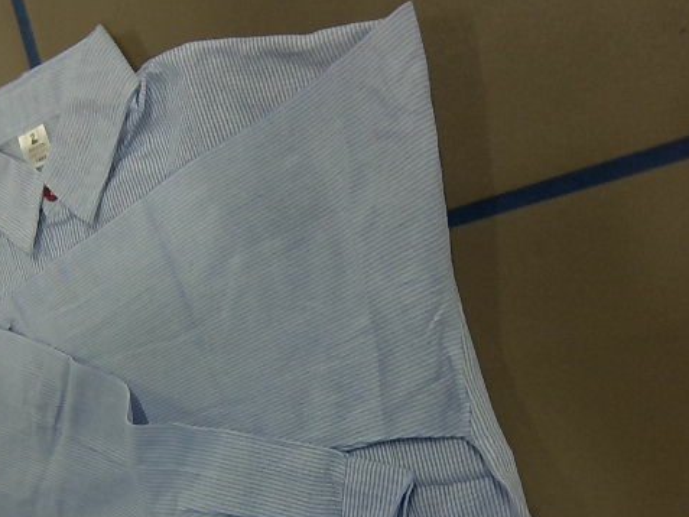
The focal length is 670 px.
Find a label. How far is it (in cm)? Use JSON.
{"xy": [33, 140], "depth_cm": 45.9}
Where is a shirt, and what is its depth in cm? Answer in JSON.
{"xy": [188, 319], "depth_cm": 42.3}
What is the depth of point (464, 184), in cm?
35.2
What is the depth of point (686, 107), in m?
0.308
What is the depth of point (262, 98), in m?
0.389
